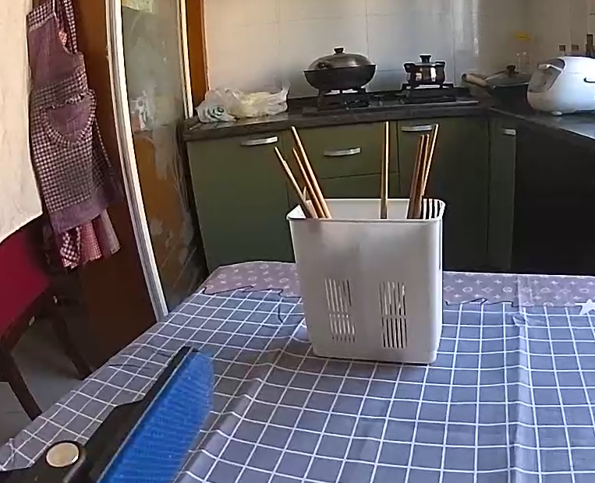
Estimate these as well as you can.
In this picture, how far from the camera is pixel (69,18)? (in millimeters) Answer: 1241 mm
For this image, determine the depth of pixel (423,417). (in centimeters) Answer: 38.9 cm
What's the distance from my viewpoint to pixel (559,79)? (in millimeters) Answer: 1400 mm
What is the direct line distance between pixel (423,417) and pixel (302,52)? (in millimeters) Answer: 2187 mm
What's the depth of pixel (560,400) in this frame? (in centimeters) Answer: 36.8 cm
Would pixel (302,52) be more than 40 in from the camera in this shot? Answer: Yes
